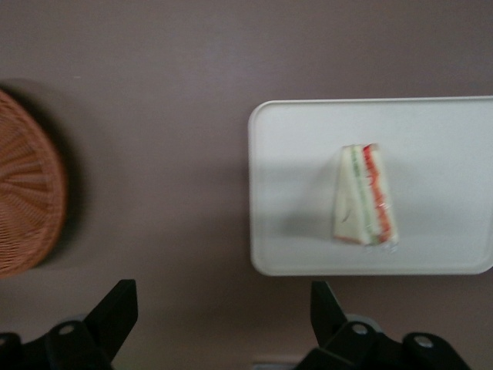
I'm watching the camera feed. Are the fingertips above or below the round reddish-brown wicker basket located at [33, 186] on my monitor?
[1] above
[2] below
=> 2
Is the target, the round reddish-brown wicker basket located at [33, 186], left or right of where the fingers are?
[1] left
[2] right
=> 1
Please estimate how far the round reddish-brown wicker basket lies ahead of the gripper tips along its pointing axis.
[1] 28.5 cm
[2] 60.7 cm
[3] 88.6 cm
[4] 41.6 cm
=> 1
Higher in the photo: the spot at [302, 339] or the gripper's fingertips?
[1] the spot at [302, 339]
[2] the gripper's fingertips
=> 2
